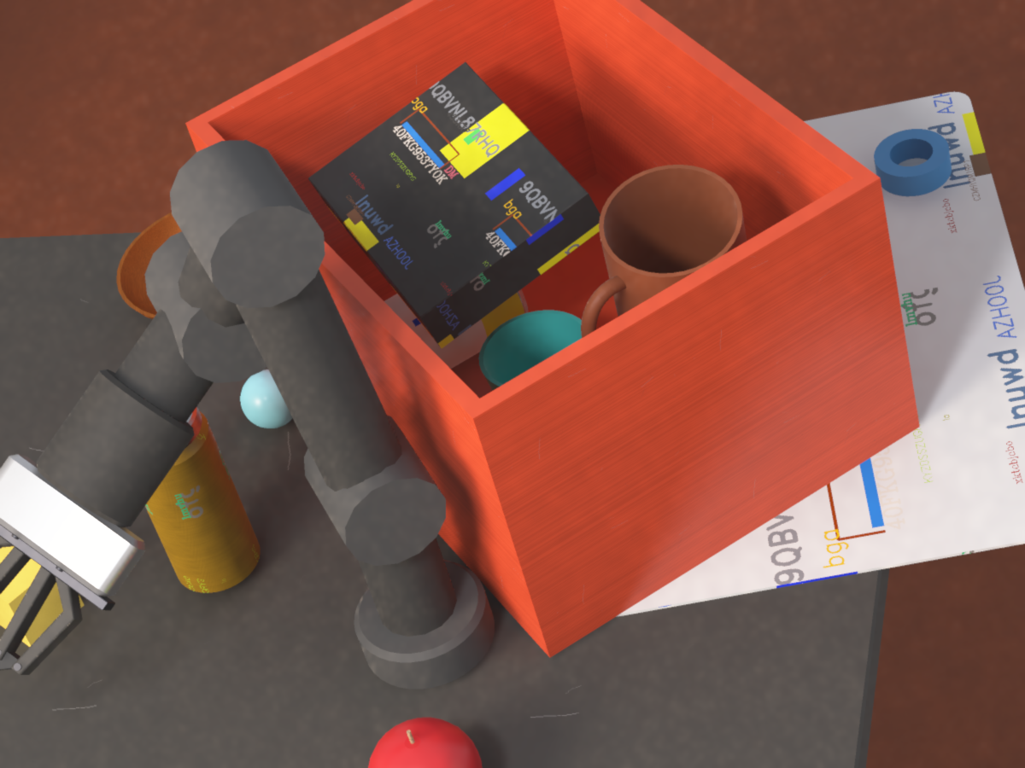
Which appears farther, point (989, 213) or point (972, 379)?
point (989, 213)

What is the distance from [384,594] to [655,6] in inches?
73.44

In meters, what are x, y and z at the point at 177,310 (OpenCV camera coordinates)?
(-0.198, -0.044, 1.547)

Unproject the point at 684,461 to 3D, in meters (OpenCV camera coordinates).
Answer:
(0.109, 0.049, 1.654)

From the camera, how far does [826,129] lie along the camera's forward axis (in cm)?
200.9

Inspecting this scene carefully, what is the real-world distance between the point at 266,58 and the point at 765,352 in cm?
196.8

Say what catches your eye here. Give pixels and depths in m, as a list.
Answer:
- ball (264, 402): 1.874 m

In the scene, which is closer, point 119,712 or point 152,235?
point 119,712

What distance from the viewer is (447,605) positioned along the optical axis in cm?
167.8

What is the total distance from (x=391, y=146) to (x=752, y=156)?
10.09 inches

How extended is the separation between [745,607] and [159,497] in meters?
0.391

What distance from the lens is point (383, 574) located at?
1640 mm

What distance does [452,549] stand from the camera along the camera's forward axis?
177.4 centimetres

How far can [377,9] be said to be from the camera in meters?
3.528

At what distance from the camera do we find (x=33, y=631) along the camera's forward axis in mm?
1790

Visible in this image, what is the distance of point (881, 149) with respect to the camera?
1947 mm

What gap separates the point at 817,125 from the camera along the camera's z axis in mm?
2015
